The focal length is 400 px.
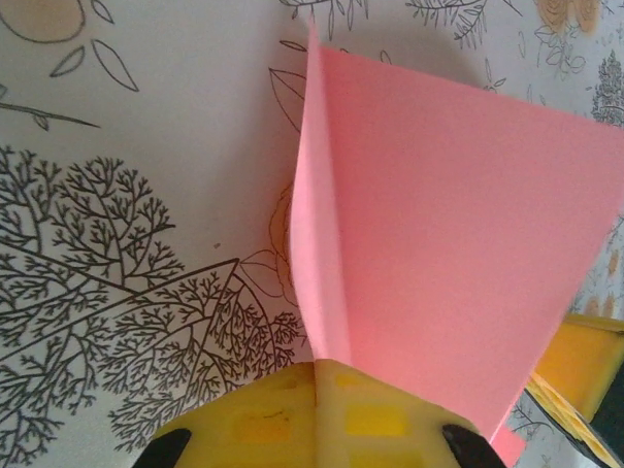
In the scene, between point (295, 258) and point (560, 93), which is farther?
point (560, 93)

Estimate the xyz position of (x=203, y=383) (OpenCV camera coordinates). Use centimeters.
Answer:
(-2.6, 3.5, 9.4)

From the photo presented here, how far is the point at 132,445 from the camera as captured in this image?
3.34 inches

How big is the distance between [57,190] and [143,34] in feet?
0.111

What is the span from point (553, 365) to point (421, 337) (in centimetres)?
6.8

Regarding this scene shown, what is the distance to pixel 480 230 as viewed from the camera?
4.52 inches

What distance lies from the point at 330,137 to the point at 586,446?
0.565 ft

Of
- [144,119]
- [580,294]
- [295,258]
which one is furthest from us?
[580,294]

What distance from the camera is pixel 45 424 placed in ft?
0.243

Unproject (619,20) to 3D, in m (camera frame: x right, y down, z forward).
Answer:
(0.187, -0.131, 0.245)

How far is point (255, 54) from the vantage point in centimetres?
9.2

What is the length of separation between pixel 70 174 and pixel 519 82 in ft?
0.582

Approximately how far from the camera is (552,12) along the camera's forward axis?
7.34 inches

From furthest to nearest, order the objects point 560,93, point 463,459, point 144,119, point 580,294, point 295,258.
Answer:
1. point 580,294
2. point 560,93
3. point 295,258
4. point 144,119
5. point 463,459

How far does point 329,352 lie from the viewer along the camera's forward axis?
0.117 metres

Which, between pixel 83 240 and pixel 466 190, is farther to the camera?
pixel 466 190

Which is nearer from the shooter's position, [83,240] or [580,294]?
[83,240]

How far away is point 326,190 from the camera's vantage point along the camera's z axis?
0.112 m

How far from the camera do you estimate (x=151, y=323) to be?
0.277ft

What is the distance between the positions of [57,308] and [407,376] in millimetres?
98

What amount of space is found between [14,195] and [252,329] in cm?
5.8

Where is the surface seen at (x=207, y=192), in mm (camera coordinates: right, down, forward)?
(-23, -9, 89)

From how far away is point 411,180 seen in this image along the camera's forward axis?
0.113m
